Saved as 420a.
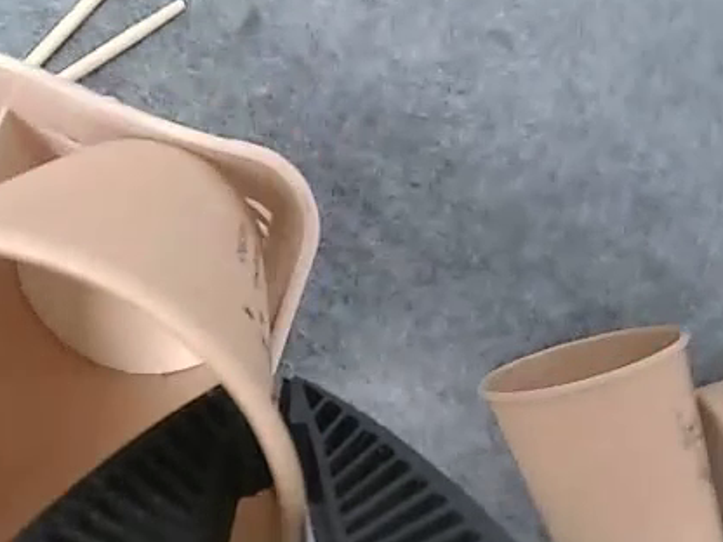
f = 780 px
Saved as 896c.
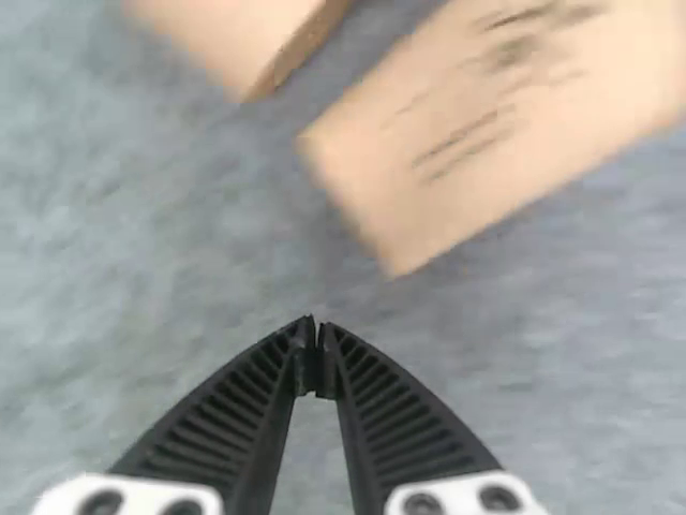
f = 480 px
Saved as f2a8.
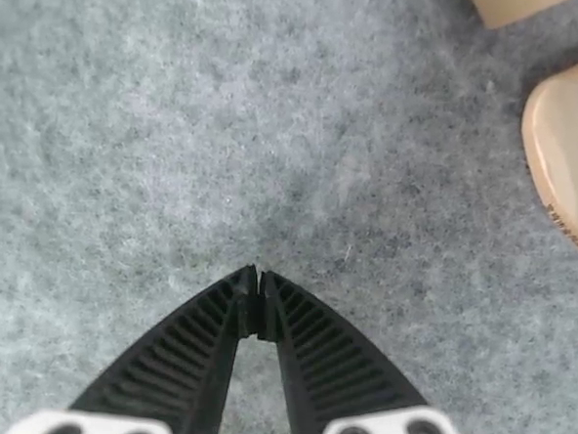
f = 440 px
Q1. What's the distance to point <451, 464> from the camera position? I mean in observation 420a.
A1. 310 mm

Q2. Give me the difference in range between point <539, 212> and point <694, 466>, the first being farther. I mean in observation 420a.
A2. 76 mm

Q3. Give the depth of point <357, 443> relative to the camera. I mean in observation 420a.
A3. 111 mm

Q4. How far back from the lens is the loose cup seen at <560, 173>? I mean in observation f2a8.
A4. 136 mm

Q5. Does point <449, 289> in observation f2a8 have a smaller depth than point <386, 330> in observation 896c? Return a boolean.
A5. true

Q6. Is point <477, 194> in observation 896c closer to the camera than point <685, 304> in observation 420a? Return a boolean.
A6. true

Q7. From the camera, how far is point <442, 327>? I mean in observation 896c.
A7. 184 mm

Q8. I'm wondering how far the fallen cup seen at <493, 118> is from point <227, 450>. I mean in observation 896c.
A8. 98 mm

